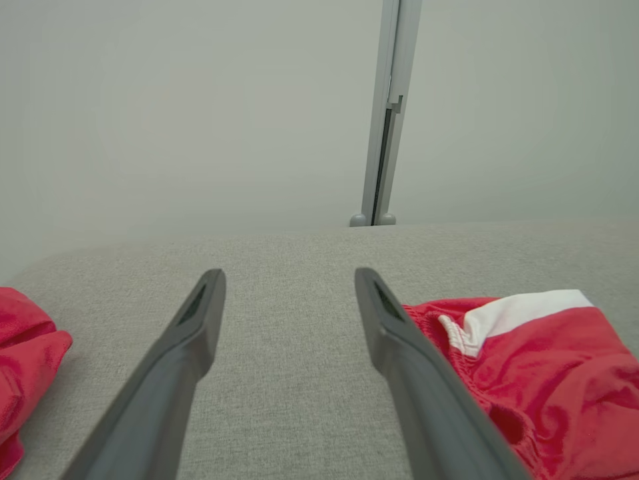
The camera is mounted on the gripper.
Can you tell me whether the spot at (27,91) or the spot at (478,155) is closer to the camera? The spot at (27,91).
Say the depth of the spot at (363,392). 22.2 centimetres.
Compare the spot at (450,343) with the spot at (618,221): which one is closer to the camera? The spot at (450,343).
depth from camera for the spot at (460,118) 72.7 centimetres.
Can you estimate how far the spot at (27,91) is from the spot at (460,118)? 86.7 centimetres.
